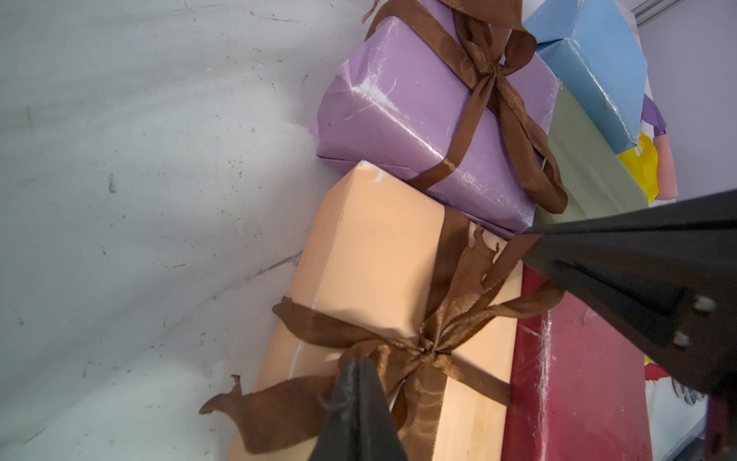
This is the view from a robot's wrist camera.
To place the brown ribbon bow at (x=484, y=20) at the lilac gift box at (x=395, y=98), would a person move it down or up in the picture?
down

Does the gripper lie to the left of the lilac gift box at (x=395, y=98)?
yes

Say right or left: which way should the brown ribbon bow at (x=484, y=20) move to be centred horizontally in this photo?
left

